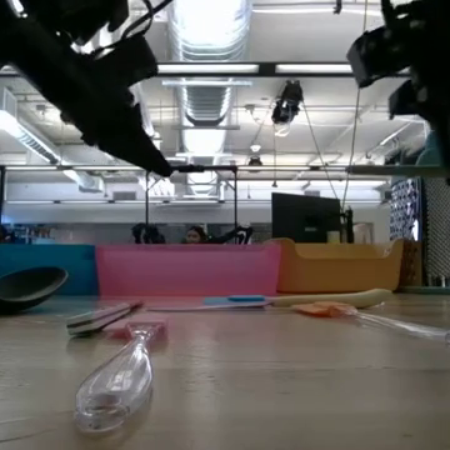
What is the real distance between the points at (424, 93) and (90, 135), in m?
0.283
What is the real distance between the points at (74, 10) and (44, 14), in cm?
4.0
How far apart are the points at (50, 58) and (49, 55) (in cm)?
0.3
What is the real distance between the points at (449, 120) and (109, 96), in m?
0.269
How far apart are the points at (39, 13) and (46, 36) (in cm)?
3.3
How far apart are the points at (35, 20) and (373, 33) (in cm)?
30.7
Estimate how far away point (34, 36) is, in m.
0.390
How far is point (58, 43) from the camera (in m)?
0.398
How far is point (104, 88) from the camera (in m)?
0.338
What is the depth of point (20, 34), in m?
0.387
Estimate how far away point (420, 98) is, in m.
0.350
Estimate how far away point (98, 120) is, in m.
0.341
